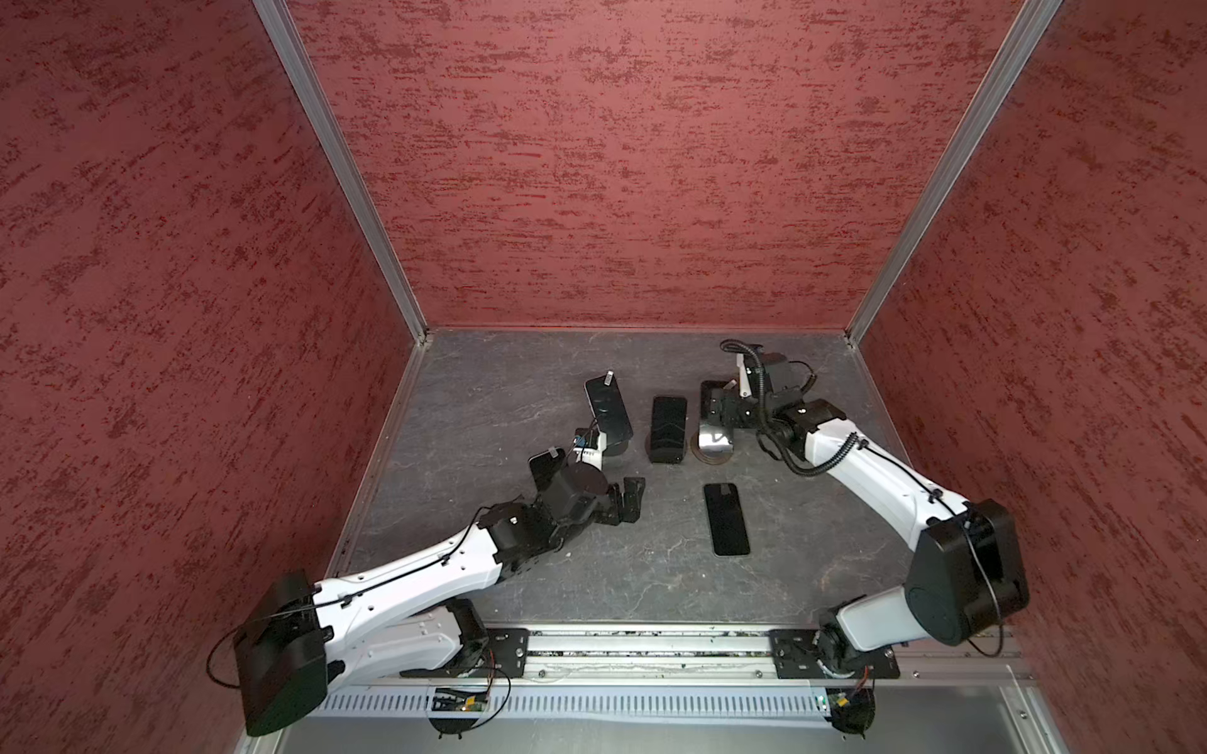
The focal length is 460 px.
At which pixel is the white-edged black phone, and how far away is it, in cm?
(729, 533), 88.5 cm
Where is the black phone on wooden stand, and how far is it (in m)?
(668, 413), 0.951 m
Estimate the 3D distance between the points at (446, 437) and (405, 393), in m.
0.22
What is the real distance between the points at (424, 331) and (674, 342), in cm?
68.2
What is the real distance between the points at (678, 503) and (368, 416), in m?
0.72
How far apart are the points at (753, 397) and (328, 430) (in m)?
0.80
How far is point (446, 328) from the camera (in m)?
1.26
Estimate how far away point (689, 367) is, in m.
1.16
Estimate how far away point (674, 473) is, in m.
0.97
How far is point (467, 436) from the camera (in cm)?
102.5
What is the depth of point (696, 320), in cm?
124.5
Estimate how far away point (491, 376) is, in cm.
113.9
